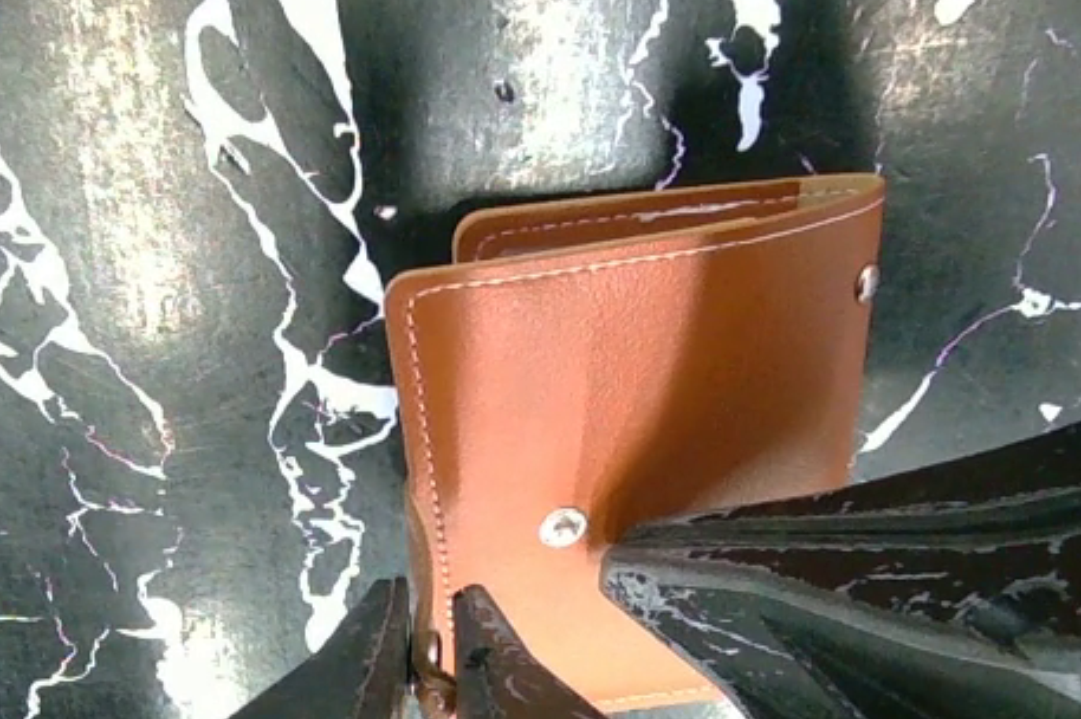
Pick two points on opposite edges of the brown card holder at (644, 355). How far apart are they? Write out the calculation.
Actual span: about 7.9 cm
Edge pixels: (409, 471), (852, 431)
Span in the image = sqrt((852 - 409)^2 + (471 - 431)^2) = 445 px
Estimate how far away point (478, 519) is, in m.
0.161
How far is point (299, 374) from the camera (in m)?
0.163
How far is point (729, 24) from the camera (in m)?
0.138
